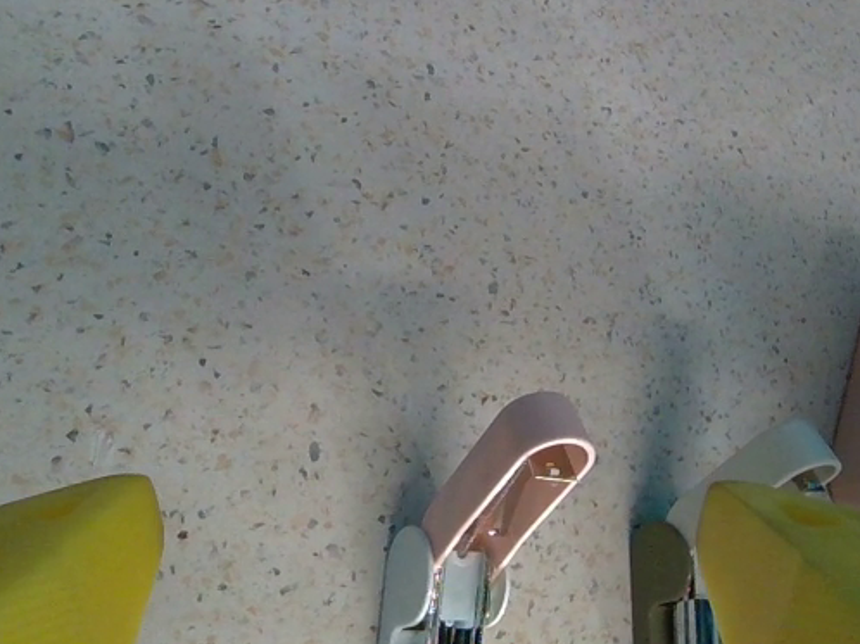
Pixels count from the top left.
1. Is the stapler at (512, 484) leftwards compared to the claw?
Nope.
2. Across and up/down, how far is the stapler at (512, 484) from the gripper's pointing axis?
Go 2.2 cm right and 5.7 cm down.
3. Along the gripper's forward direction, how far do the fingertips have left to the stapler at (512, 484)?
Still 6.4 cm.
